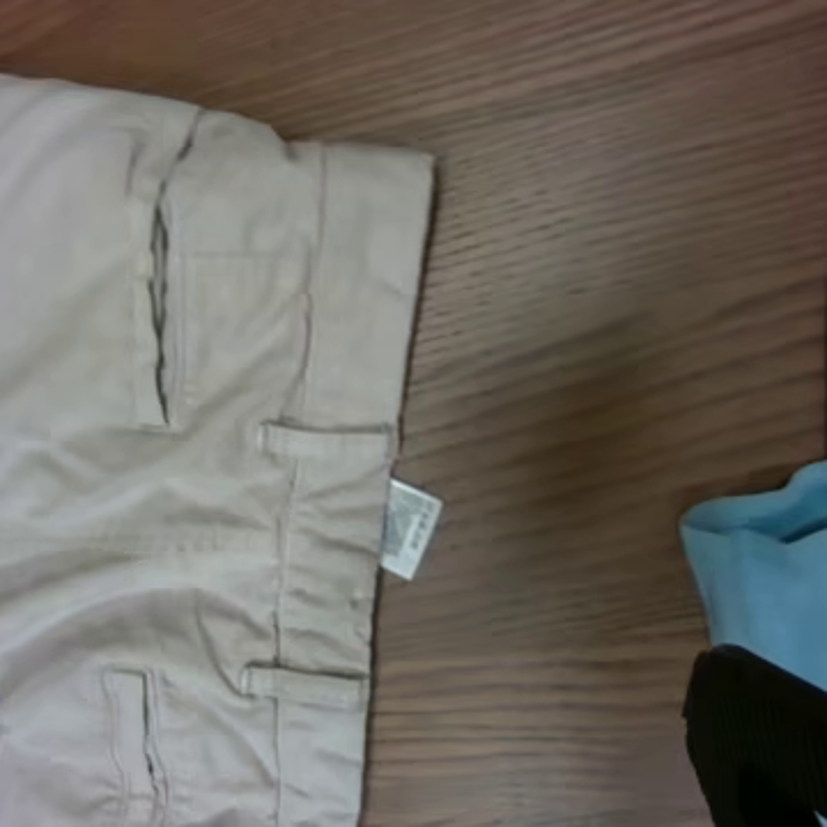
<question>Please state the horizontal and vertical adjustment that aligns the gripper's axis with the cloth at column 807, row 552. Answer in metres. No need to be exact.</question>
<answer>Right: 0.16 m, down: 0.08 m.</answer>
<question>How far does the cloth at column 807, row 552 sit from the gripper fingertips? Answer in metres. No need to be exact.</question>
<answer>0.23 m.</answer>
